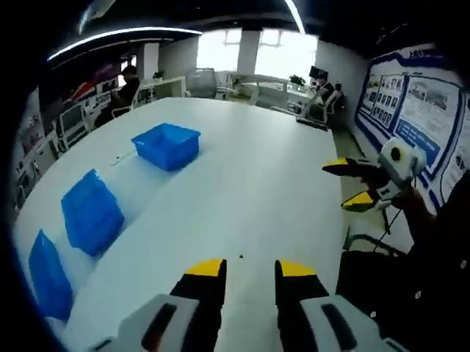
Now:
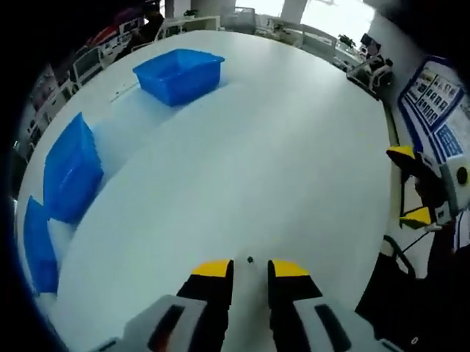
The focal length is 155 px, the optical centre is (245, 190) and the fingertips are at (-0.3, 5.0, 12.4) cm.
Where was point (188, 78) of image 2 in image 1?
[178, 150]
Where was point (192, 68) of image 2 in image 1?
[181, 143]
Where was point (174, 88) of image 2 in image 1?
[169, 158]
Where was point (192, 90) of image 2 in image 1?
[181, 159]
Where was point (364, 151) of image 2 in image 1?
[317, 176]
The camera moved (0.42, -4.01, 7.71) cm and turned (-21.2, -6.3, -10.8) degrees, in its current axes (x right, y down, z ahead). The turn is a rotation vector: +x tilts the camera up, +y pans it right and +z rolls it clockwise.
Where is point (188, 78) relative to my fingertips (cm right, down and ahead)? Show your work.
Match in image 1: (178, 150)
Lens distortion: too large to triangulate
Depth ≈ 17.4 cm
Right of the camera ≈ -8.6 cm
Down from the camera ≈ -16.7 cm
Offset = (right, down, depth) - fingertips = (-8.6, -16.7, 17.4) - (-0.3, 5.0, 12.4) = (-8.3, -21.7, 5.0) cm
Between the fingers? no
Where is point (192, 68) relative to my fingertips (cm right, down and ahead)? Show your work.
Match in image 1: (181, 143)
Lens distortion: too large to triangulate
Depth ≈ 16.3 cm
Right of the camera ≈ -7.9 cm
Down from the camera ≈ -17.9 cm
Offset = (right, down, depth) - fingertips = (-7.9, -17.9, 16.3) - (-0.3, 5.0, 12.4) = (-7.6, -22.9, 3.9) cm
Between the fingers? no
